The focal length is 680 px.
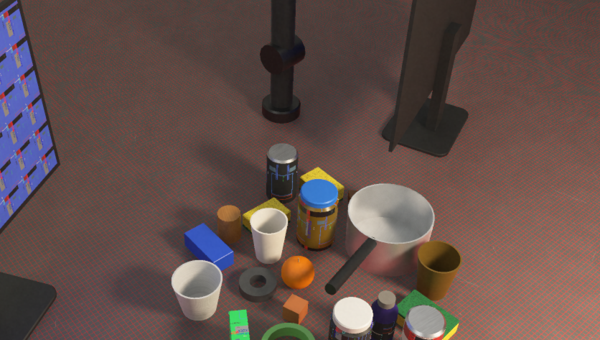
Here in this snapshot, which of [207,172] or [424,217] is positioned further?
[207,172]

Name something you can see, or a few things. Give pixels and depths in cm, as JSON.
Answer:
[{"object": "can", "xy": [282, 172], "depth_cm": 141.0}, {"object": "pot", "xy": [387, 223], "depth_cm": 143.4}, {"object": "cylinder", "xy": [229, 223], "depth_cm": 134.1}]

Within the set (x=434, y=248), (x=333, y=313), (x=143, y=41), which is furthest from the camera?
(x=143, y=41)

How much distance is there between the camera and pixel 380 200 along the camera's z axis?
141.9 centimetres

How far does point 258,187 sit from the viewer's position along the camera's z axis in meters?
1.512

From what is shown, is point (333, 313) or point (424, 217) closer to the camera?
point (333, 313)

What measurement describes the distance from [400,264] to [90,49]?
113.0 centimetres

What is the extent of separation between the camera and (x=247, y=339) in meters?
1.117

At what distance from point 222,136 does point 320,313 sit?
0.568 m

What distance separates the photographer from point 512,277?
4.394 ft

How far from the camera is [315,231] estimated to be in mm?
1327

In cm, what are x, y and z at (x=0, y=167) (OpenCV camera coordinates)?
(-50.3, -0.5, 114.0)

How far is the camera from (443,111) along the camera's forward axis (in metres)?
1.700

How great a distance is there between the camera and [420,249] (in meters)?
1.262

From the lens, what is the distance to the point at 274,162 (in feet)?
4.586

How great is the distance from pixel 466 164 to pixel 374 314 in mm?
575

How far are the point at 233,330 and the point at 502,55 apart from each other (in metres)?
1.270

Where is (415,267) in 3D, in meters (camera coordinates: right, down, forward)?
(0.229, 0.191, 1.340)
